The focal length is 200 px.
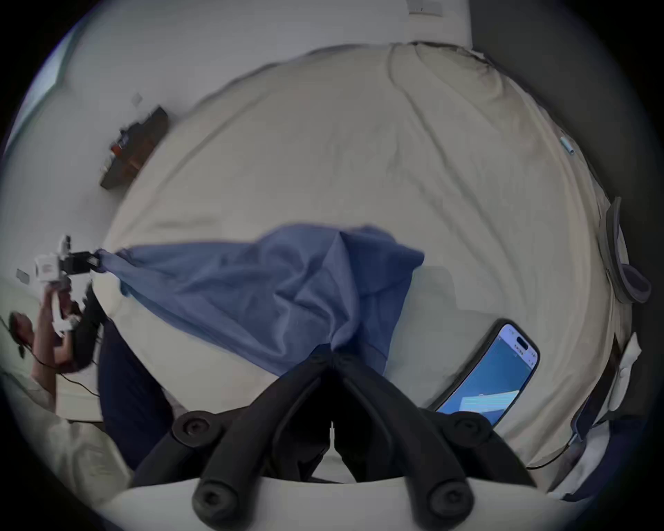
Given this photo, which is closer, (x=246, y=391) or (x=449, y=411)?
(x=449, y=411)

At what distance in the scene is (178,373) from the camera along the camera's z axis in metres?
0.216

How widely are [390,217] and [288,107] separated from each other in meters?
0.414

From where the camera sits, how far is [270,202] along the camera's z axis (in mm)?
266

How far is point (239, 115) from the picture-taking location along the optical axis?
455 mm

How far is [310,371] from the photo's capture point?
8.0cm

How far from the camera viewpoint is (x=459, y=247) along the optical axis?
0.181 metres

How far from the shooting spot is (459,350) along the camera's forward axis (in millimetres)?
150

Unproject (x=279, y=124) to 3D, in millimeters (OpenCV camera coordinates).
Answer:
(-116, -311, 352)

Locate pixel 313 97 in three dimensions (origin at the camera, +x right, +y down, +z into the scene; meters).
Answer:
(-0.045, -0.420, 0.371)

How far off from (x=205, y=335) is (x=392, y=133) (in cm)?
40.4

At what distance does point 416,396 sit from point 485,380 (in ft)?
0.228

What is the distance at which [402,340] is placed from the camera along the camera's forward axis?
0.552ft

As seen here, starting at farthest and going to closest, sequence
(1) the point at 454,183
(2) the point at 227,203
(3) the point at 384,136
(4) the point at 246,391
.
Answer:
(2) the point at 227,203 > (3) the point at 384,136 > (1) the point at 454,183 > (4) the point at 246,391

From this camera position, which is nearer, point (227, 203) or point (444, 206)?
point (444, 206)

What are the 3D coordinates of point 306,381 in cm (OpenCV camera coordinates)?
(-1.1, 4.8, 7.3)

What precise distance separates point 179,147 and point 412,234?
91.8 centimetres

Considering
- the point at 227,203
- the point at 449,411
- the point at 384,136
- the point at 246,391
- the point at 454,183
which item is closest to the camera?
the point at 449,411

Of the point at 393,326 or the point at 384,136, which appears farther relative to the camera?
the point at 384,136

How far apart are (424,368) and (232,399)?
22.4 centimetres

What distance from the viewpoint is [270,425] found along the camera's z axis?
47mm

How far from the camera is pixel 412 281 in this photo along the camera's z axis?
184 mm

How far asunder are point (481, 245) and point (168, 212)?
1.976 feet
